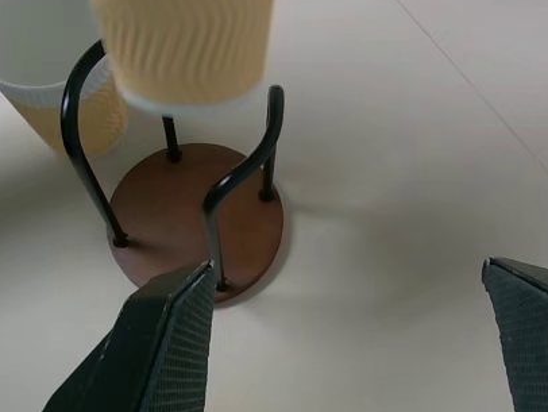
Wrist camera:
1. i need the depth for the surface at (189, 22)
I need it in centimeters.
17.2 centimeters
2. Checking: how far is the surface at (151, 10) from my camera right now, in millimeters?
169 millimeters
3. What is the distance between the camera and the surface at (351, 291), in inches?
12.8 inches
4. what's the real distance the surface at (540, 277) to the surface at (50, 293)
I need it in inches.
11.4 inches
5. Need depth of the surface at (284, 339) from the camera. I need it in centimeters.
31.1 centimeters
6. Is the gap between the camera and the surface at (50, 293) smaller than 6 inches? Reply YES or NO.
NO
